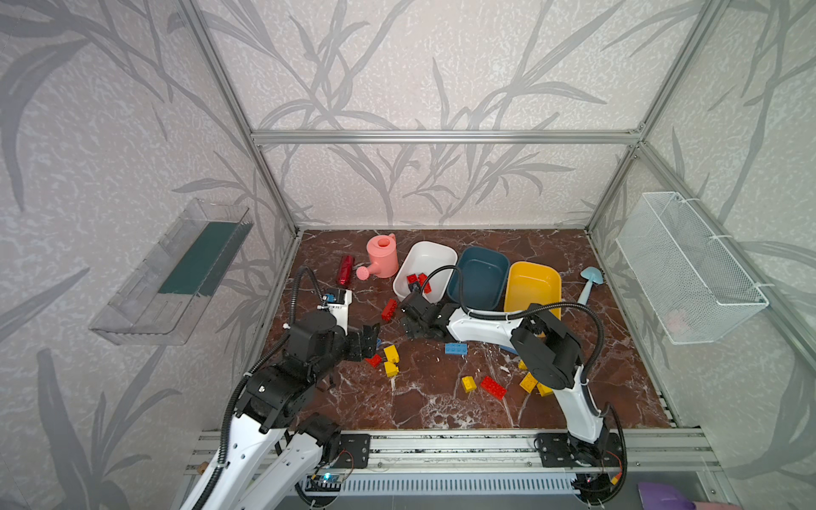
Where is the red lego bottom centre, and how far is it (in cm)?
(490, 385), 83.2 cm
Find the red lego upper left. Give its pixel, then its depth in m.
(387, 314), 0.965 m
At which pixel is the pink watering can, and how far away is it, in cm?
(381, 249), 101.6 cm
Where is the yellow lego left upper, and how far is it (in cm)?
(392, 355), 87.6 cm
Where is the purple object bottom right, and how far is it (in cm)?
(658, 496), 68.4 cm
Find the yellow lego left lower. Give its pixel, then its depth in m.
(392, 370), 0.860 m
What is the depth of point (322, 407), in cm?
81.8
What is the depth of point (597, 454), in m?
0.638
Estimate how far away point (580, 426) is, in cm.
62.0
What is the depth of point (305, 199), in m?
1.162
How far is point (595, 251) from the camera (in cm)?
120.8
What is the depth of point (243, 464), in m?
0.417
